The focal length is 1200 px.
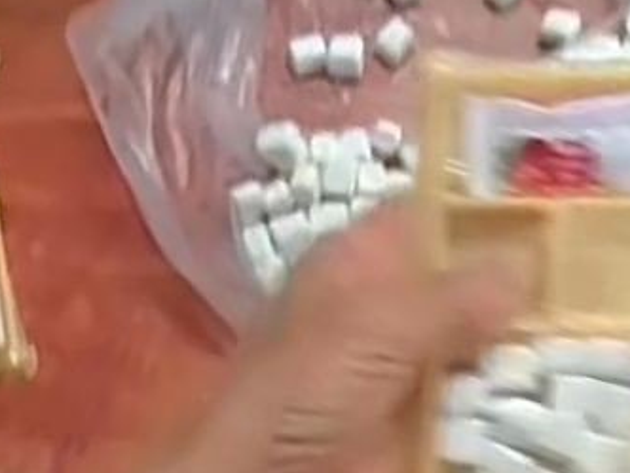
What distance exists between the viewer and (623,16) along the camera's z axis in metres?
0.44

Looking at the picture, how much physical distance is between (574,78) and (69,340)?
19.9 centimetres

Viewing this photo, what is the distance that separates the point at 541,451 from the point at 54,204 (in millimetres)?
213

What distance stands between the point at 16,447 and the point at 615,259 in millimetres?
211

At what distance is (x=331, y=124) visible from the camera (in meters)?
0.44

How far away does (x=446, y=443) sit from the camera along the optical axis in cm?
32.6

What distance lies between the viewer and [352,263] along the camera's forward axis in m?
0.32

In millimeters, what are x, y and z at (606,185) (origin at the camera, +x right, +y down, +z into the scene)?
(78, -14, 319)

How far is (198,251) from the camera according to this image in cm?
42.5

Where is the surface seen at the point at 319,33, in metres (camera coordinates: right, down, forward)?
(0.002, -0.078, 0.459)

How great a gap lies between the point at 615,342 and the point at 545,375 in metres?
0.02

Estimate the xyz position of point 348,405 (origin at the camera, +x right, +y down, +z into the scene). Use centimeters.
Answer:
(0.8, 4.1, 29.2)

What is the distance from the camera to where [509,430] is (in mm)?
323

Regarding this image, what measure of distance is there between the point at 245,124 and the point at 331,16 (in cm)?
6.7

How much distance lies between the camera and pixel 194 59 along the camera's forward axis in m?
0.46

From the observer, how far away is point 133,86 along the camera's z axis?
0.45 meters

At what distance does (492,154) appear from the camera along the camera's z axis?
1.080 ft

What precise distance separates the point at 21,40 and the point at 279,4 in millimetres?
103
